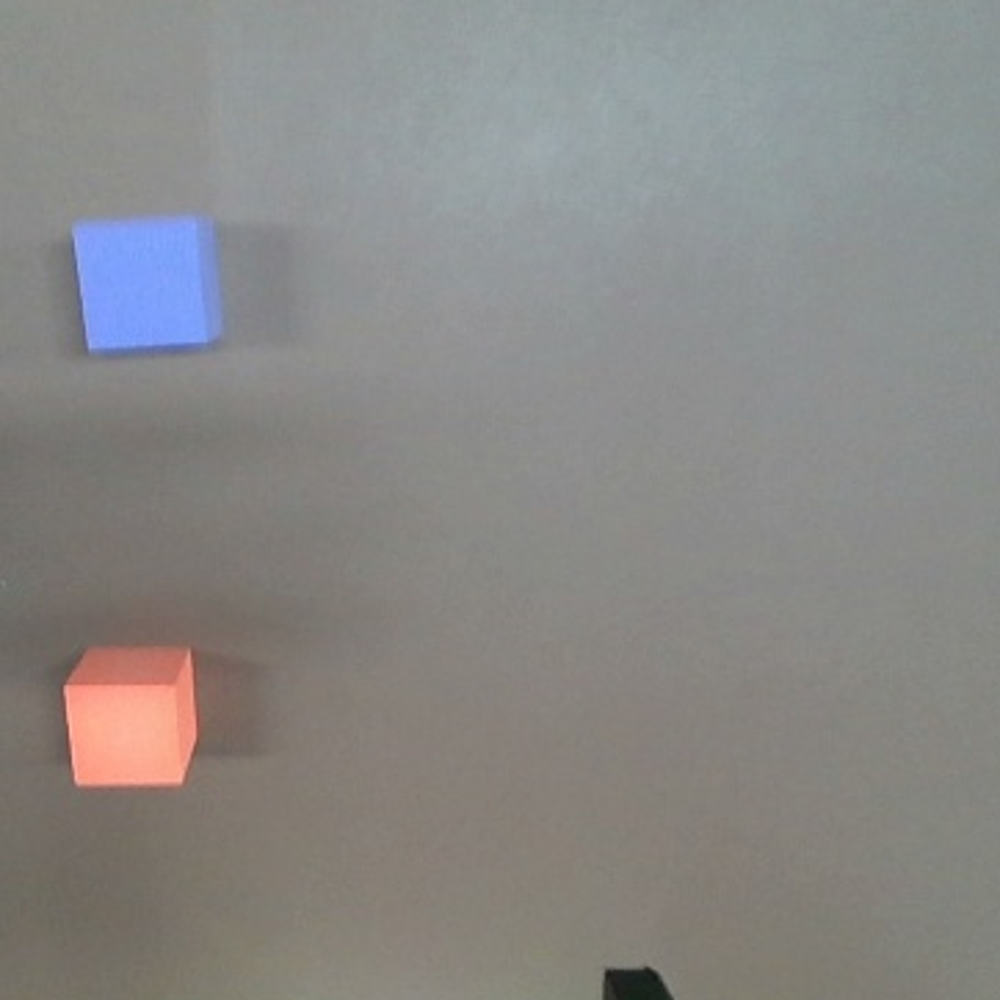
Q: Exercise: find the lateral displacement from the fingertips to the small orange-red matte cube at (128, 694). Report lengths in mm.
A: left: 112 millimeters
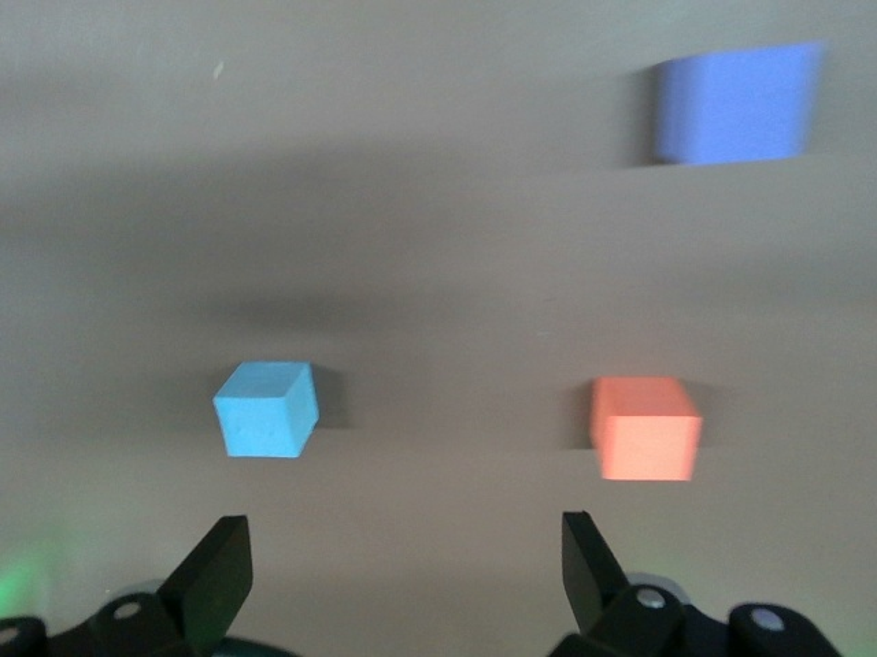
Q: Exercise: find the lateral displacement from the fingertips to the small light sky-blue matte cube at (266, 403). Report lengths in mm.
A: left: 127 millimeters
